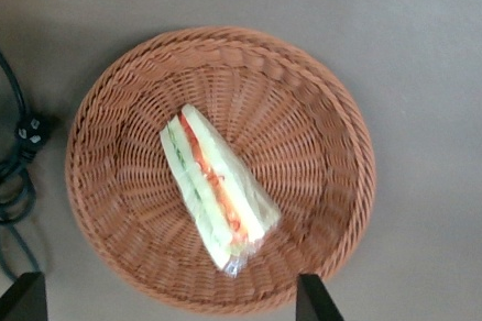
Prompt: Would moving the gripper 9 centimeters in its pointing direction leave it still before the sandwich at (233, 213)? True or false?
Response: true

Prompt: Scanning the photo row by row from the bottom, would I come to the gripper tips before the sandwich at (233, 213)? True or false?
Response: true

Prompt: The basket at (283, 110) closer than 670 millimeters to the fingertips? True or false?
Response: true

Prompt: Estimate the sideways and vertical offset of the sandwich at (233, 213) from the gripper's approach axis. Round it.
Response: 4 centimeters to the right, 4 centimeters down

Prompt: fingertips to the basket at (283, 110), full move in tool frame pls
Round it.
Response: 9 centimeters to the right, 4 centimeters up, 27 centimeters forward

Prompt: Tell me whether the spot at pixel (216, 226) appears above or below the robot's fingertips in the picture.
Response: above

